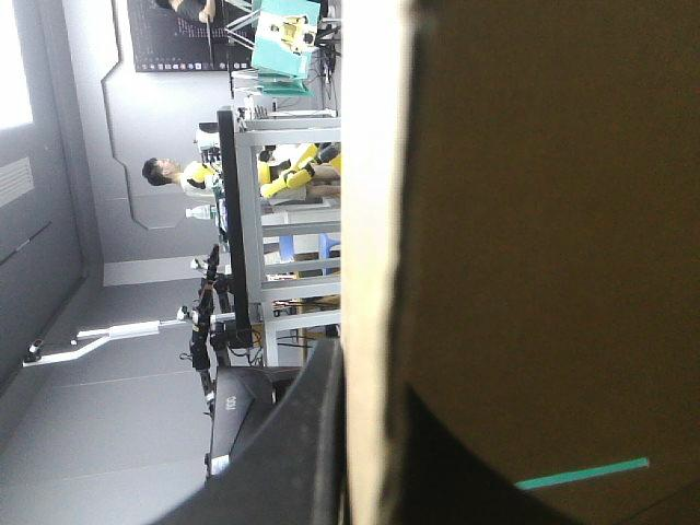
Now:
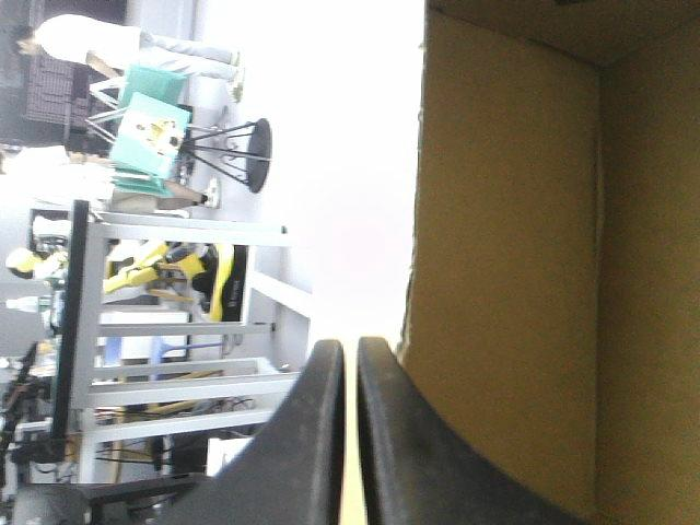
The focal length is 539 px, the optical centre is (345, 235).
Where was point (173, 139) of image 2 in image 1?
[307, 36]
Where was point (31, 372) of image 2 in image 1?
[217, 270]
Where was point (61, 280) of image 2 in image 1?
[222, 189]
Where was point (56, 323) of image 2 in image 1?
[223, 228]
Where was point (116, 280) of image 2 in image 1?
[276, 184]
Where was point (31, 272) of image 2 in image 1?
[203, 183]
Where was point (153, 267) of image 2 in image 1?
[306, 168]
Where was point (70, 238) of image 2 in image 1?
[221, 149]
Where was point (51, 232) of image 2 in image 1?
[211, 144]
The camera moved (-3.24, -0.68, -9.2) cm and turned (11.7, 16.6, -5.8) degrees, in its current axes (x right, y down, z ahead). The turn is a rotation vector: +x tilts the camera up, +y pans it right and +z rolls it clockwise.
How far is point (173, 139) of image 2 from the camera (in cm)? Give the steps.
Match in image 1: (307, 36)
Lens distortion: small
With the camera's turn undone = (307, 36) rotated by (-11.7, -16.6, 5.8) degrees = (164, 136)
Disparity in x = 164 − 173 = -9 px, too small to triangulate
Estimated depth ≈ 332.1 cm
